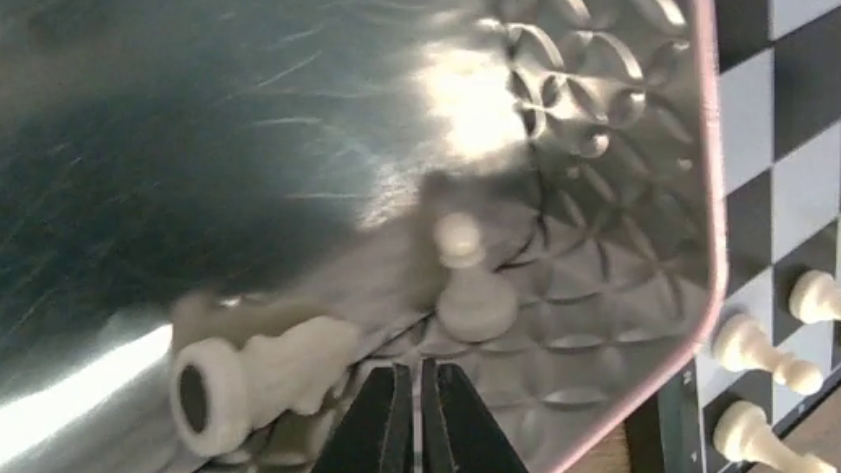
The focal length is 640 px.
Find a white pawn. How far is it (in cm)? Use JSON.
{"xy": [478, 306], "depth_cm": 12.2}
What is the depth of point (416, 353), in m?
0.12
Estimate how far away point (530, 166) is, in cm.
13.4
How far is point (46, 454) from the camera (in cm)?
10.2
